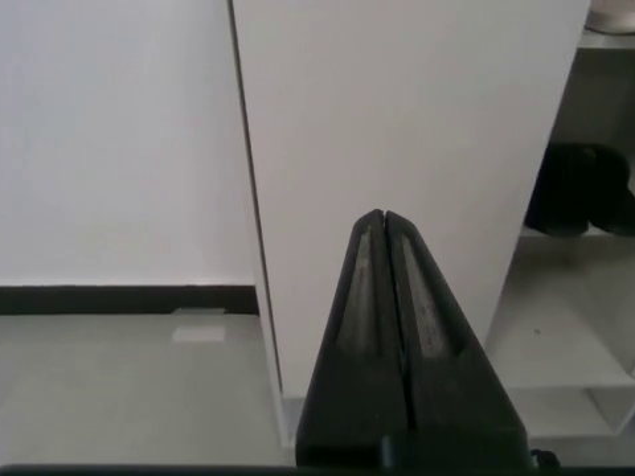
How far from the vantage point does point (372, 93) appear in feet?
1.315

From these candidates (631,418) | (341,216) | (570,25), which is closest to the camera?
(570,25)

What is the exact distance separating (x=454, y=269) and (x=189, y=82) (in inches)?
17.10

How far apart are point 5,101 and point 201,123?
268mm

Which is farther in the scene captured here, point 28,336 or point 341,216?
point 28,336

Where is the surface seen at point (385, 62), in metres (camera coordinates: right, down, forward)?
(0.061, -0.156, 0.383)

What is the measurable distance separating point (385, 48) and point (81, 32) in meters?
0.425

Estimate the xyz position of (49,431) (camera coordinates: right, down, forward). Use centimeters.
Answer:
(-41.1, 29.9, 68.9)

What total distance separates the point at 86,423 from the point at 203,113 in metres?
0.515

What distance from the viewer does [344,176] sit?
460mm

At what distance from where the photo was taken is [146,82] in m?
0.613

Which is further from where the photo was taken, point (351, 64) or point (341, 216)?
point (341, 216)

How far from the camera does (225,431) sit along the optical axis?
681mm

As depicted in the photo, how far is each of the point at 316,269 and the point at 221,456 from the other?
33.4 centimetres

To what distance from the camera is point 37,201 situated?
742mm

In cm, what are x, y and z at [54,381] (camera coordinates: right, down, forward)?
(-44.2, 24.3, 75.7)

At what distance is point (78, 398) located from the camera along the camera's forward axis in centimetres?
73.1

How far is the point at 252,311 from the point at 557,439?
577 millimetres

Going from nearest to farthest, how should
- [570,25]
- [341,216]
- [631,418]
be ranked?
[570,25], [341,216], [631,418]

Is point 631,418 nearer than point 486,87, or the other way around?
point 486,87

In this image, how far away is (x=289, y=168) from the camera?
0.449 meters

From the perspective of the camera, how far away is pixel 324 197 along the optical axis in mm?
476

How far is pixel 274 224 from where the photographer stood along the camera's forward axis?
0.493 m
